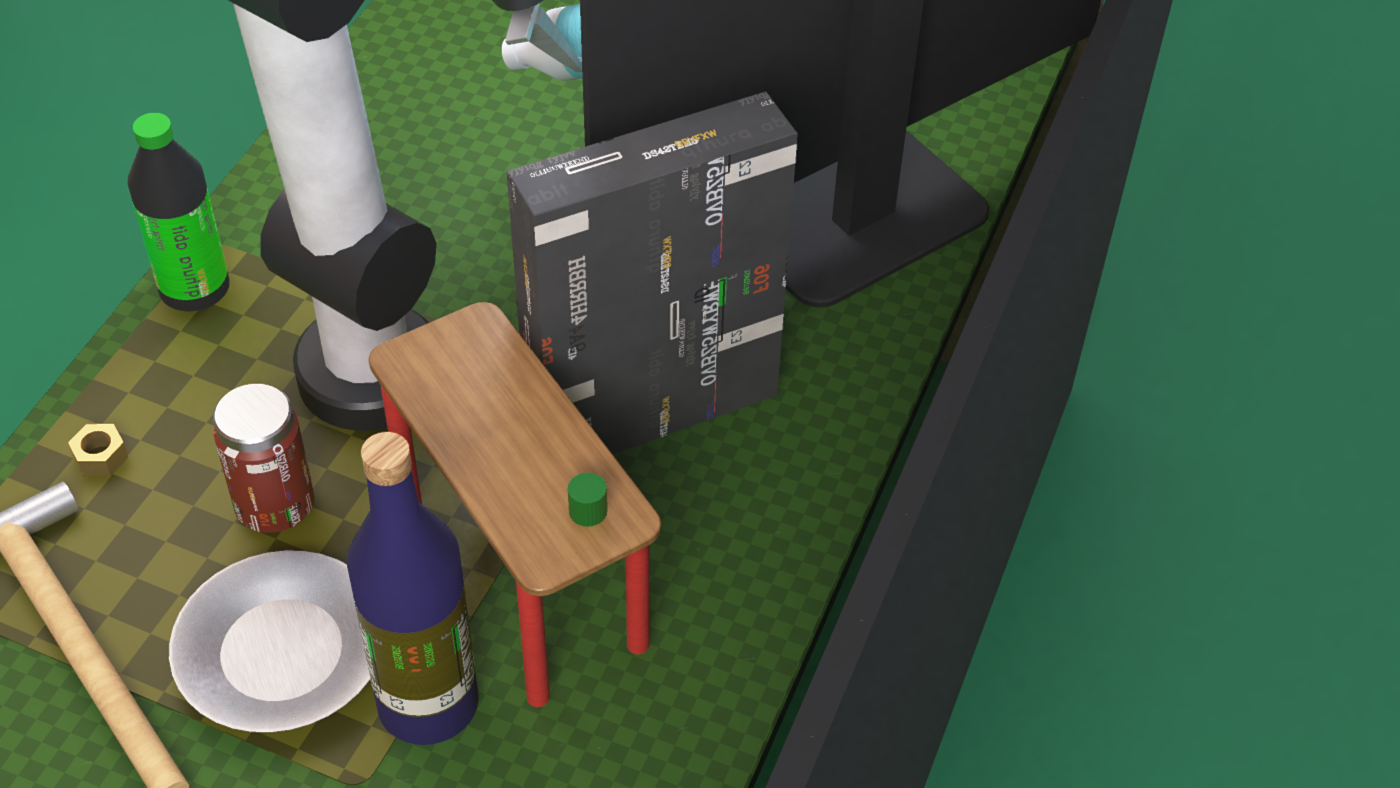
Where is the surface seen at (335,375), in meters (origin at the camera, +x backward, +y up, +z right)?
(-1.595, 0.015, -0.304)

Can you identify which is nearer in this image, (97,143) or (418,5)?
(418,5)

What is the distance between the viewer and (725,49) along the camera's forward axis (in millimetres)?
1515

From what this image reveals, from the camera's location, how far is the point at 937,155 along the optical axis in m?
1.838

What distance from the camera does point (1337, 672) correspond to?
2.182 metres

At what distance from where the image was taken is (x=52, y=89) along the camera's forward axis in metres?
2.781

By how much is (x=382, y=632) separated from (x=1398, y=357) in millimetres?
1654

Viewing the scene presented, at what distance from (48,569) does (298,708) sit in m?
0.237

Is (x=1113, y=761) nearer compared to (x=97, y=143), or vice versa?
(x=1113, y=761)

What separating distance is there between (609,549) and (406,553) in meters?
0.144

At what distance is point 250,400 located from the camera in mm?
1468

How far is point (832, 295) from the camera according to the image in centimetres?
170.2

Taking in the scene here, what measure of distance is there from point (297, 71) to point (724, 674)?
0.545m

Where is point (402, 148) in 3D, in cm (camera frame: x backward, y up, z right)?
(-182.9, 23.5, -28.4)

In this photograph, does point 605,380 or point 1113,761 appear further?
point 1113,761

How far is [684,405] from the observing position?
1586mm

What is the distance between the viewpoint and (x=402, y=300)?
5.005ft
